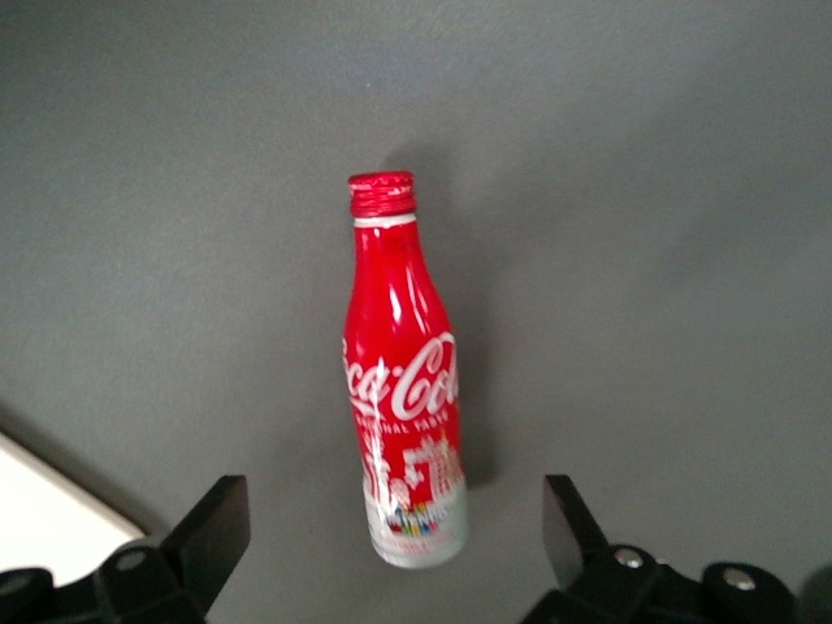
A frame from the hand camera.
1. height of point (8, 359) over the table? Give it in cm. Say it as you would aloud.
zero centimetres
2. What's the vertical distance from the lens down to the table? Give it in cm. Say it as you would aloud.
twenty-four centimetres
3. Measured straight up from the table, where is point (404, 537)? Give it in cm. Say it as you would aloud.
six centimetres
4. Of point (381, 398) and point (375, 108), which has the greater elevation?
point (381, 398)
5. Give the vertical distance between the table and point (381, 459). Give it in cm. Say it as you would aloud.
six centimetres
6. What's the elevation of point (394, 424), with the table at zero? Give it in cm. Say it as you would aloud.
six centimetres
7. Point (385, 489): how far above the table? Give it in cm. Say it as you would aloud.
six centimetres
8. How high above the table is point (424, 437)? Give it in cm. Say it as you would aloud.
six centimetres
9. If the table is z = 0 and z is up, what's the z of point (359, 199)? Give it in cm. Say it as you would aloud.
four centimetres
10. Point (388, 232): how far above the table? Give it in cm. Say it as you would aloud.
five centimetres
